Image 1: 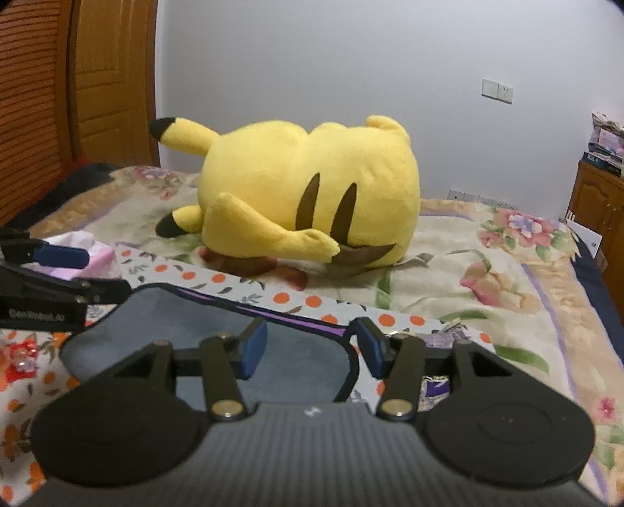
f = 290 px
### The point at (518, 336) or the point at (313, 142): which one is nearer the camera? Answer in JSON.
{"result": "point at (518, 336)"}

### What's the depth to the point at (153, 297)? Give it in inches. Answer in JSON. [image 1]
{"result_in": 13.4}

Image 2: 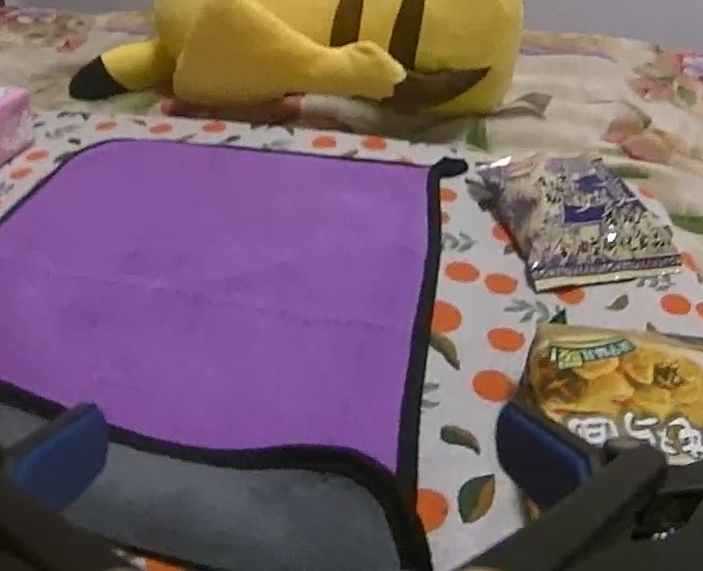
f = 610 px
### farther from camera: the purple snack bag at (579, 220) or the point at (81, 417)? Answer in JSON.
{"result": "purple snack bag at (579, 220)"}

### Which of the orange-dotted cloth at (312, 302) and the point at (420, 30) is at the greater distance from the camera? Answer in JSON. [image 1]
{"result": "point at (420, 30)"}

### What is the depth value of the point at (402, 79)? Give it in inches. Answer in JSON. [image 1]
{"result_in": 45.8}

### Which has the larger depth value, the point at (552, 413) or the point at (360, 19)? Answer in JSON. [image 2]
{"result": "point at (360, 19)"}

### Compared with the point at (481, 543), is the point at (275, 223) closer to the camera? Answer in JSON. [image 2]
{"result": false}

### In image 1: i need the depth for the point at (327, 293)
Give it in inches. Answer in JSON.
{"result_in": 17.4}

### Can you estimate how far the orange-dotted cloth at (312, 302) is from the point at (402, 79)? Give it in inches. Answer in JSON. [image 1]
{"result_in": 50.6}

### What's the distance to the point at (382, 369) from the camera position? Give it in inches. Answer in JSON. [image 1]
{"result_in": 3.5}

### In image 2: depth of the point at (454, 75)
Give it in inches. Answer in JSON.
{"result_in": 21.3}

